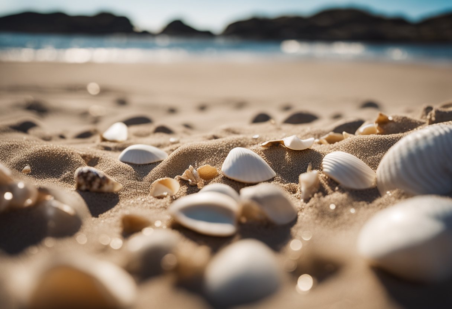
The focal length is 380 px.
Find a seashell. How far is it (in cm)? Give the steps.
Location: (242, 273)
Opposite edges: (205, 289), (275, 259)
Size in pixels = sqrt((275 - 205)^2 + (289 - 259)^2) = 76 px
True size: about 3.2 cm
Depth = focal length * true size / size in pixels = 380 * 3.2 / 76 = 16.0 cm
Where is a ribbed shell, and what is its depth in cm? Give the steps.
Location: (246, 166)
Opposite edges: (224, 160), (275, 175)
Size in pixels = sqrt((275 - 224)^2 + (175 - 160)^2) = 53 px
True size: about 3.7 cm
Depth = focal length * true size / size in pixels = 380 * 3.7 / 53 = 26.5 cm
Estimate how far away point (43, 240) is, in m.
0.20
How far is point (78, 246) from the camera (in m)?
0.20
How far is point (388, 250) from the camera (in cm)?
16.6
